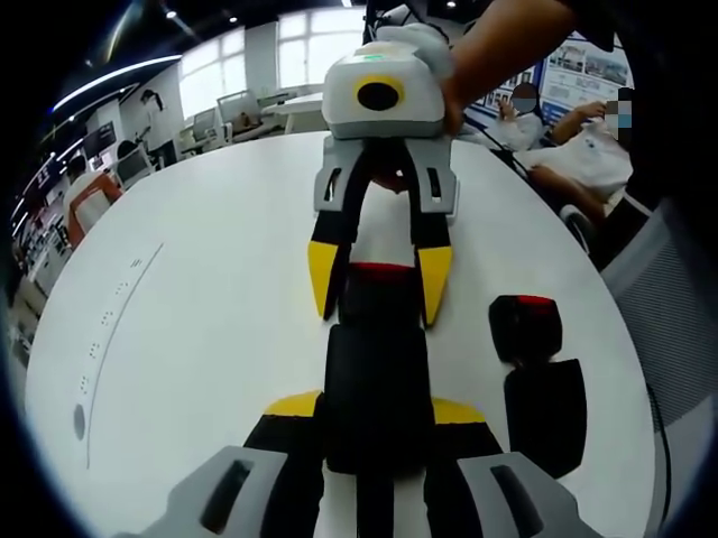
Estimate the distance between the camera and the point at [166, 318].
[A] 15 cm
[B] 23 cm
[A]
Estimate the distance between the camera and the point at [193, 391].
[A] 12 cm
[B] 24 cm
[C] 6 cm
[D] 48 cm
[A]
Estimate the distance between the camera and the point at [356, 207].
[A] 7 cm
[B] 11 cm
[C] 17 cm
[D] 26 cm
[C]
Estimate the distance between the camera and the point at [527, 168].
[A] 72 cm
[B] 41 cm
[A]
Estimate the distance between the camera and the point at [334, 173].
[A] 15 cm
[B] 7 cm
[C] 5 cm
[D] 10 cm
[A]
